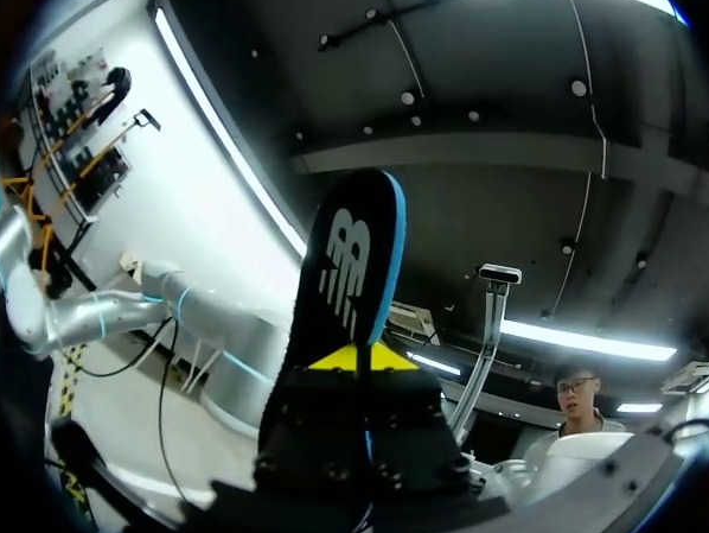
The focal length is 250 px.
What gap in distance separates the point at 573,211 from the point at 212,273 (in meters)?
3.953

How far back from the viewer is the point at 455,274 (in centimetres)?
315.7

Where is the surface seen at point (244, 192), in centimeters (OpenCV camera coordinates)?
(-146.1, -95.8, 298.5)

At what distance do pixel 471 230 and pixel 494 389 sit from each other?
152.32 inches

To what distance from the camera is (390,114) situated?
2.001 meters

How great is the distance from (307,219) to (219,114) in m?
1.899

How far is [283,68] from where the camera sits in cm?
214.8

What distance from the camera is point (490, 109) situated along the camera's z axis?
1.420 m

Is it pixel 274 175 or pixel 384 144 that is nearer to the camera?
pixel 384 144

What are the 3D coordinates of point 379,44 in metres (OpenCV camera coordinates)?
(0.200, -1.855, 1.470)

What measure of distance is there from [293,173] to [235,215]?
95.8cm

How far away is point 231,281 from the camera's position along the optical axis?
3032 mm

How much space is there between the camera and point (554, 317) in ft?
8.009

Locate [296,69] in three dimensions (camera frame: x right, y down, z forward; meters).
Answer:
(-0.661, -2.169, 2.081)

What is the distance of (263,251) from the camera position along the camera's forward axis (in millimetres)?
3357

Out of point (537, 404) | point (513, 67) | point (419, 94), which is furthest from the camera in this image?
point (537, 404)

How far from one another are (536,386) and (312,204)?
5.136 m

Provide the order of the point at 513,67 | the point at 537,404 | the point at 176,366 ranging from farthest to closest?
the point at 537,404, the point at 176,366, the point at 513,67

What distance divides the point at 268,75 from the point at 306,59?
29.36 inches

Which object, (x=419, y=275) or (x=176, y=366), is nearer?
(x=176, y=366)

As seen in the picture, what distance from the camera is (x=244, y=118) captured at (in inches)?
97.35

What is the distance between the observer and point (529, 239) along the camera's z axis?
6.701 ft

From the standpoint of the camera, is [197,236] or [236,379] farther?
[197,236]
